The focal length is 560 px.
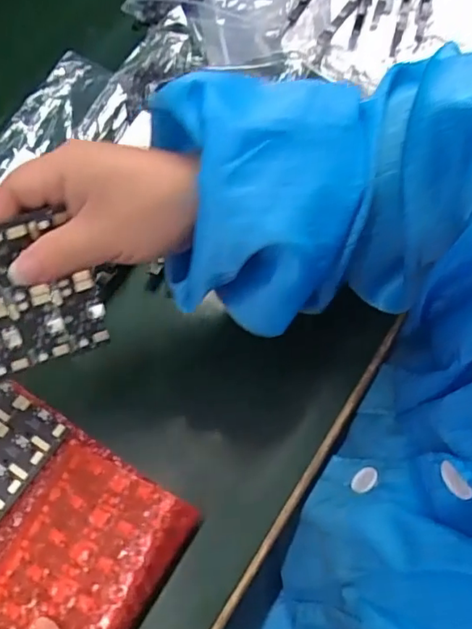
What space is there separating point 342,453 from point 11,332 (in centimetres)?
24.1

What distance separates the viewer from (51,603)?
291 mm

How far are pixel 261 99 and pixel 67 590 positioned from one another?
274 mm

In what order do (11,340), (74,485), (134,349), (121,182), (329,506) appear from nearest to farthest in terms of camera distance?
(121,182), (11,340), (74,485), (329,506), (134,349)

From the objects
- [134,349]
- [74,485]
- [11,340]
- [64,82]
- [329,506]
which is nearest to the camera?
[11,340]

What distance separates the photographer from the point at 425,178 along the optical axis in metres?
0.292

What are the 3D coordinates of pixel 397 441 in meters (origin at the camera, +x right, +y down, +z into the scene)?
(0.101, 0.081, 0.356)

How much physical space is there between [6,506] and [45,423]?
0.191 ft

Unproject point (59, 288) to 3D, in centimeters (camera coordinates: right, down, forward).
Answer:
(-9.0, -1.3, 27.5)

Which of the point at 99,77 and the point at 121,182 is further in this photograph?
the point at 99,77

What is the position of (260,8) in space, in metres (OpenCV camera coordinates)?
(0.020, -0.273, 0.523)

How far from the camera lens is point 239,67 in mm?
491

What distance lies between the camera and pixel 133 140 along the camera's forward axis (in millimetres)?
487

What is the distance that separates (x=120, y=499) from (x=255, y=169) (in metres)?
0.201

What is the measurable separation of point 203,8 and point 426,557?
0.481m

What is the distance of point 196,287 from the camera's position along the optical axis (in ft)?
0.903

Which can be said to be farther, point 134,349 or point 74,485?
point 134,349

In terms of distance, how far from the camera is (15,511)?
336 mm

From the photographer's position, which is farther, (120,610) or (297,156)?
(120,610)

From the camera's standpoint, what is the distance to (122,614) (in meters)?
0.290

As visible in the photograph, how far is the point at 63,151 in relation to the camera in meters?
0.250

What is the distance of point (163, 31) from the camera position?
1.668 ft

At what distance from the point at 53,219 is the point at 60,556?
0.191m
